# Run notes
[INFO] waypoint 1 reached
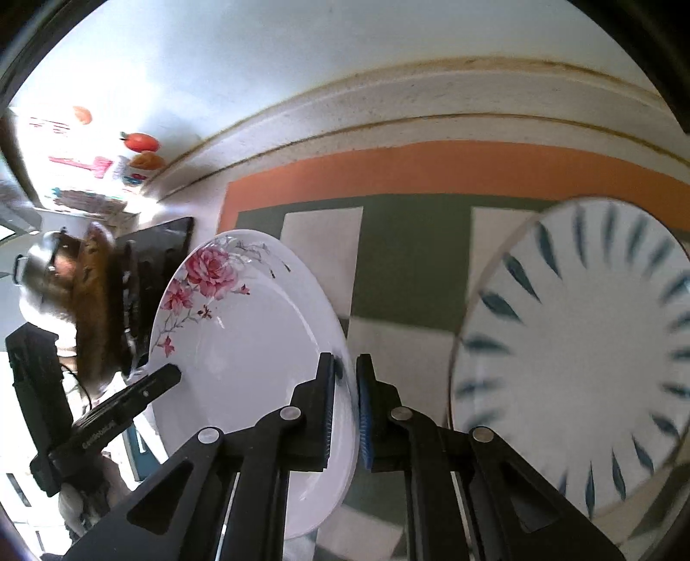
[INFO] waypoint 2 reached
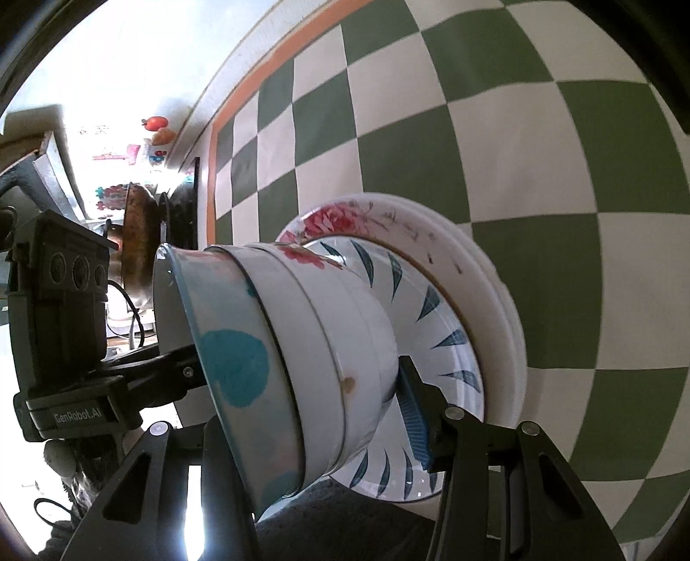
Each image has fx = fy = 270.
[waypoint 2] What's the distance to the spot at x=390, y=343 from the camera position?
roughly 10.1 cm
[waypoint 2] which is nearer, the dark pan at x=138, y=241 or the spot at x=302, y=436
the spot at x=302, y=436
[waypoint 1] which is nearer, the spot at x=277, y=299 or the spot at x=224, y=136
the spot at x=277, y=299
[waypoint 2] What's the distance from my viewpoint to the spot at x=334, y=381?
roughly 7.7 cm
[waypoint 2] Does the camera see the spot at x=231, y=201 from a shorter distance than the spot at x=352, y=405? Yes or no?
no
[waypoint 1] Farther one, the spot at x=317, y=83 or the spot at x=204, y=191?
the spot at x=204, y=191
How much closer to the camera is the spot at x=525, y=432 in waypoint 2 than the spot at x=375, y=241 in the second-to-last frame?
11.4 cm
